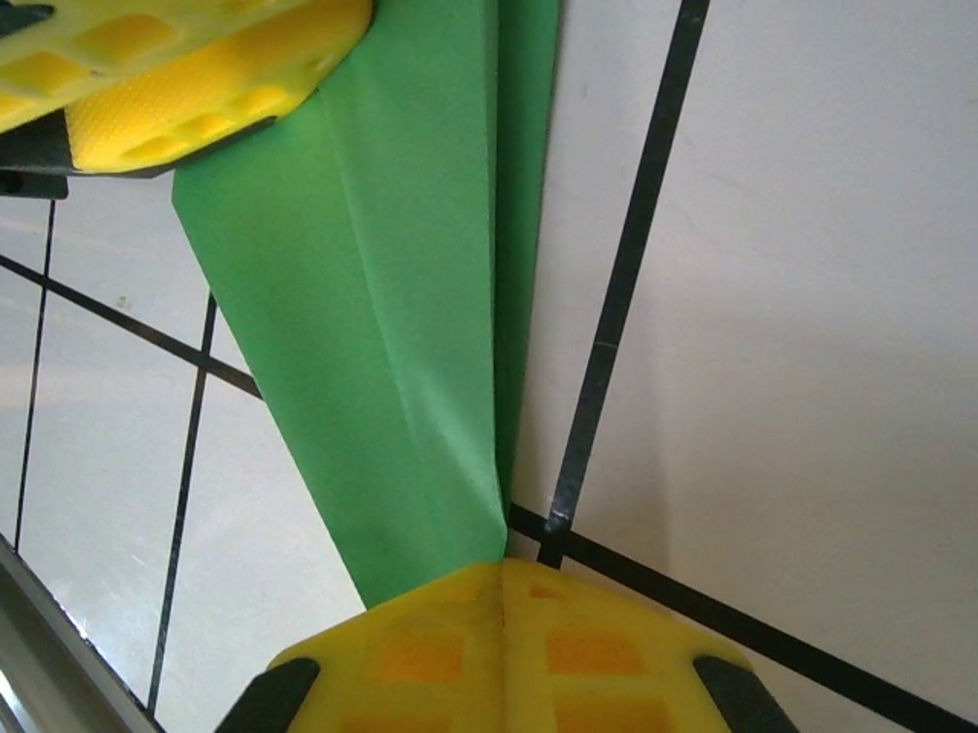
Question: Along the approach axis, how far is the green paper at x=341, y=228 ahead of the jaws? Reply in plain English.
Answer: Roughly 4.6 centimeters ahead of the tips.

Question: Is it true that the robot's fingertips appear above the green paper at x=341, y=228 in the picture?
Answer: Nope.

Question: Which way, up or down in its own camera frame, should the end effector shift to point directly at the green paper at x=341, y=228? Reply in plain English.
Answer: Up.

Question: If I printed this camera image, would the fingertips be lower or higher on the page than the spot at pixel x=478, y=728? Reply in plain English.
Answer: The fingertips are higher in the camera image.

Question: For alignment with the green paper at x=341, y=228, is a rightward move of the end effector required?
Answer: nope

